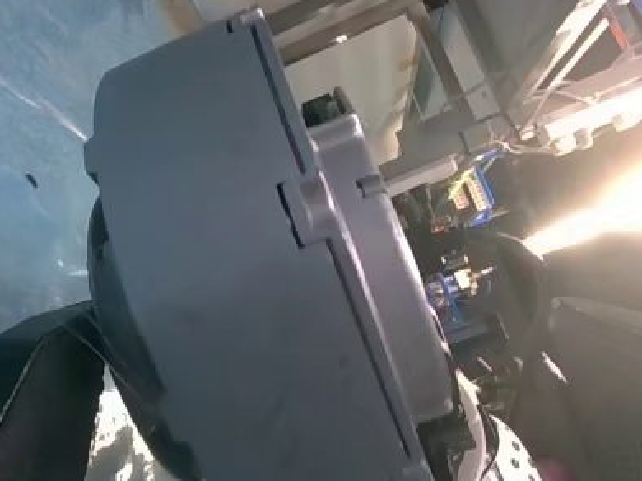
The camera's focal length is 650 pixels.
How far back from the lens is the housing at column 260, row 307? Around 7.7 centimetres.
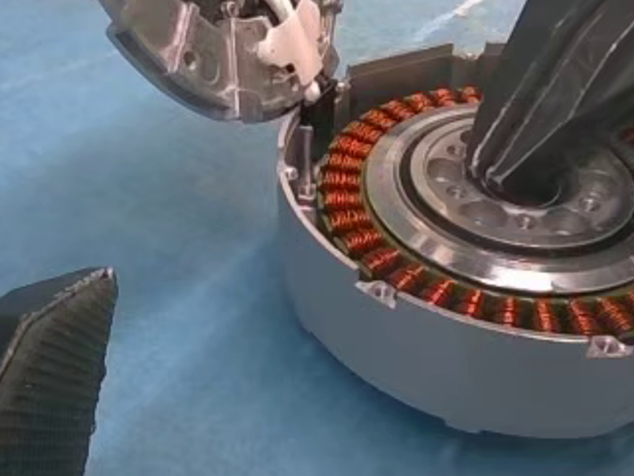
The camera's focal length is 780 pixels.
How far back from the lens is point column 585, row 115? Around 13.2 centimetres.
